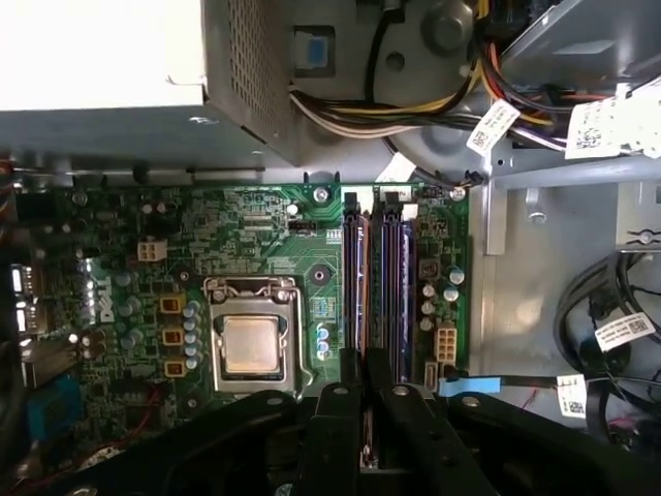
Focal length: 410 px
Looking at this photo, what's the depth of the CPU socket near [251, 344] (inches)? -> 9 inches
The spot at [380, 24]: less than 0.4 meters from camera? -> yes
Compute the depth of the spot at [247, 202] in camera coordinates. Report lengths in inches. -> 9 inches
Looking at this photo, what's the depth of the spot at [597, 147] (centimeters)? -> 11 centimeters
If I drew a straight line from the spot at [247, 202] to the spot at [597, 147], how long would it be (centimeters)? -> 16 centimeters
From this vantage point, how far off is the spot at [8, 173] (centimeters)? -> 17 centimeters
